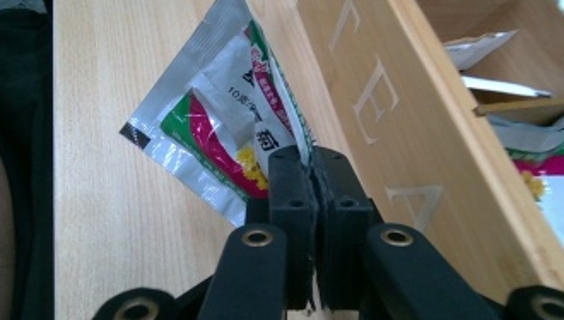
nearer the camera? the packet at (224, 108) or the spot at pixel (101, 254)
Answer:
The packet at (224, 108)
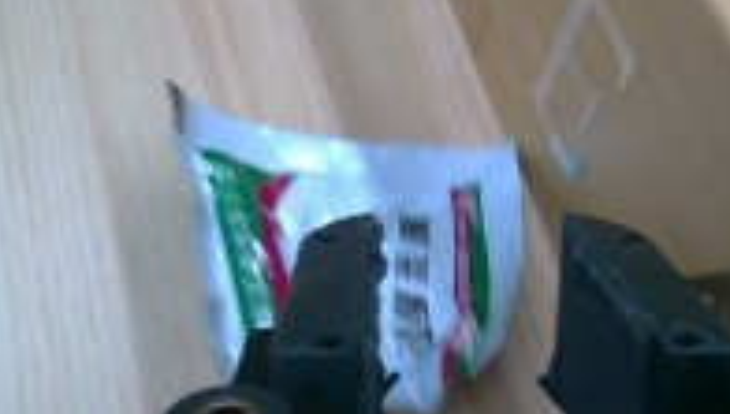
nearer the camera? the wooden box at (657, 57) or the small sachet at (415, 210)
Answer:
The wooden box
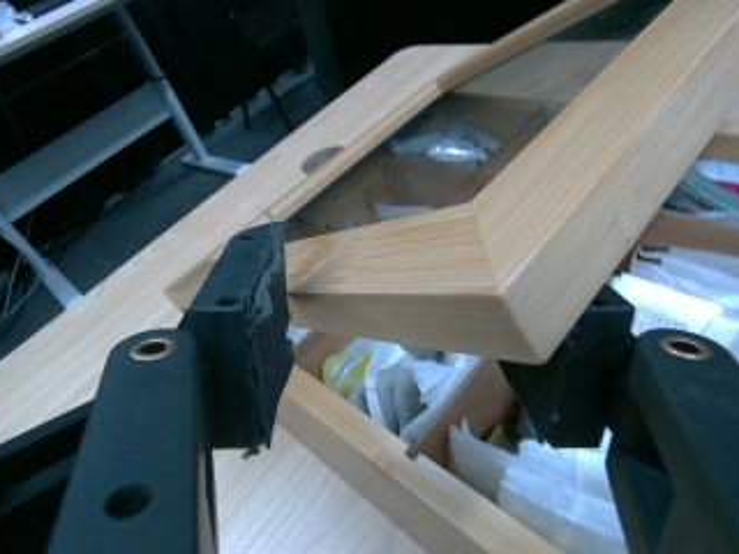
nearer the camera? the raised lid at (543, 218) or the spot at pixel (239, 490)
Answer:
The raised lid at (543, 218)
